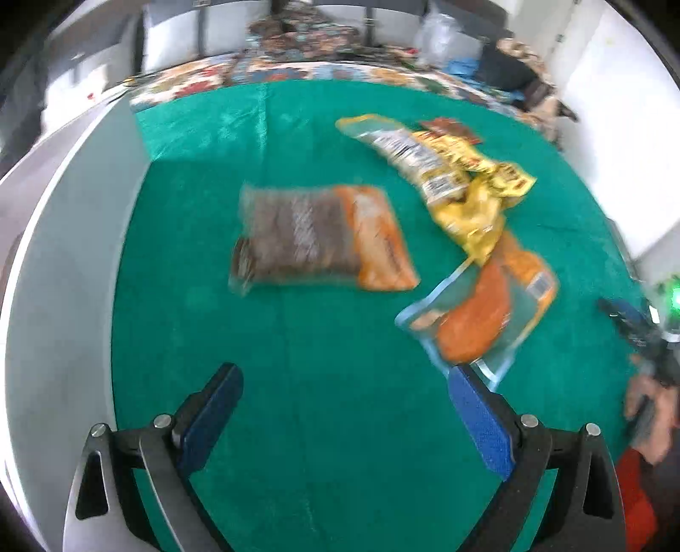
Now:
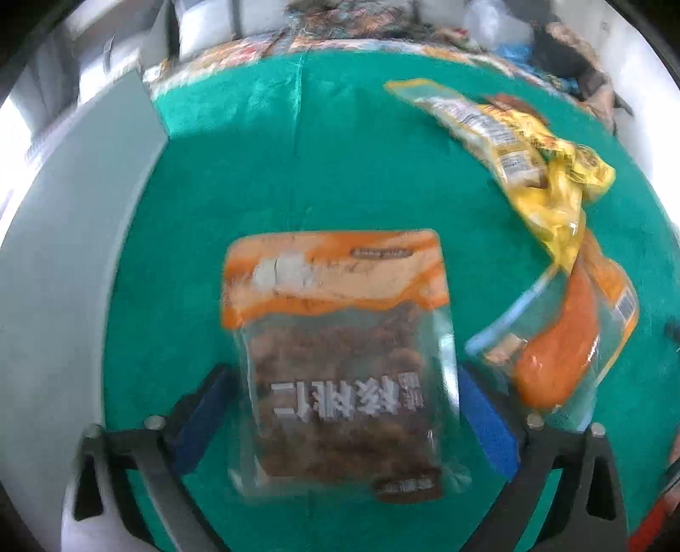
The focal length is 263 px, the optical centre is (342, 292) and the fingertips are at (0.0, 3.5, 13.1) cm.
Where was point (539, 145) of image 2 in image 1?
[465, 166]
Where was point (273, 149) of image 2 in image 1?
[244, 177]
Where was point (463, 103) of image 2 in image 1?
[402, 135]
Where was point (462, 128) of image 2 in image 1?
[397, 160]
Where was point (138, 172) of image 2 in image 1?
[128, 194]
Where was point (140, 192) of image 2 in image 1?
[131, 213]
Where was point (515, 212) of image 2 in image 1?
[436, 224]
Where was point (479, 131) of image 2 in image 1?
[411, 161]
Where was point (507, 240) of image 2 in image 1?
[432, 245]
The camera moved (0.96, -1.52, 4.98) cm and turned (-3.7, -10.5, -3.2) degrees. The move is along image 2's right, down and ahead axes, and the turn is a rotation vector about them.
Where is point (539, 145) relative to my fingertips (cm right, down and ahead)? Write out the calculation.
In image 1: (465, 166)
Lens distortion: too large to triangulate
Depth by eye ≈ 15.0 cm
Right of the camera ≈ 17.0 cm
Down from the camera ≈ -12.6 cm
Offset = (right, down, depth) - fingertips = (17.0, -12.6, 15.0) - (0.0, 3.5, 13.1) = (17.0, -16.1, 1.9) cm
If I closed now, would that point be between the fingertips? no
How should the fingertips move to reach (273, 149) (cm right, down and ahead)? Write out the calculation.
In image 1: (244, 177)
Lens distortion: too large to triangulate
Depth by eye ≈ 18.2 cm
Right of the camera ≈ -5.5 cm
Down from the camera ≈ -11.4 cm
Offset = (right, down, depth) - fingertips = (-5.5, -11.4, 18.2) - (0.0, 3.5, 13.1) = (-5.5, -14.9, 5.1) cm
If I closed now, would that point be between the fingertips? no
